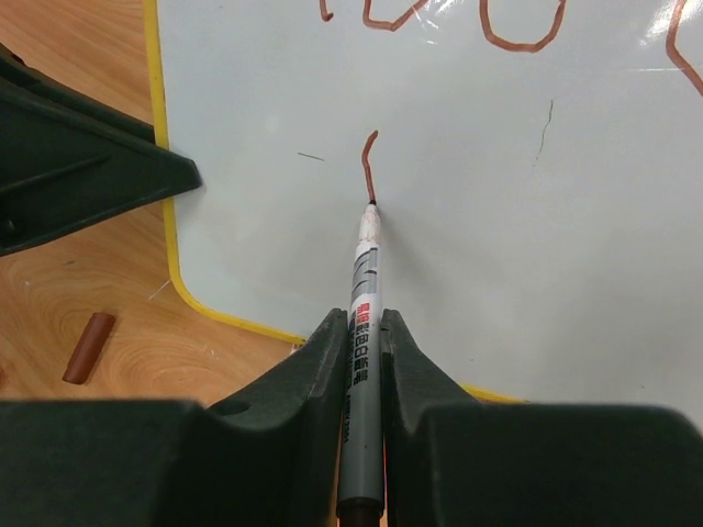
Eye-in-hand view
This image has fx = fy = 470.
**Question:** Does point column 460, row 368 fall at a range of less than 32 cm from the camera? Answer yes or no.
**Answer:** yes

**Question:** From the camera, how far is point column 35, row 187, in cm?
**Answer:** 19.3

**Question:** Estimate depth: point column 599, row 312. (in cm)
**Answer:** 19.7

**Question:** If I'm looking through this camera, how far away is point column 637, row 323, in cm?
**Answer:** 19.5

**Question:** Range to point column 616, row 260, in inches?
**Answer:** 7.2

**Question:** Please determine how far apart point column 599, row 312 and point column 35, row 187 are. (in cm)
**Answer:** 23.7

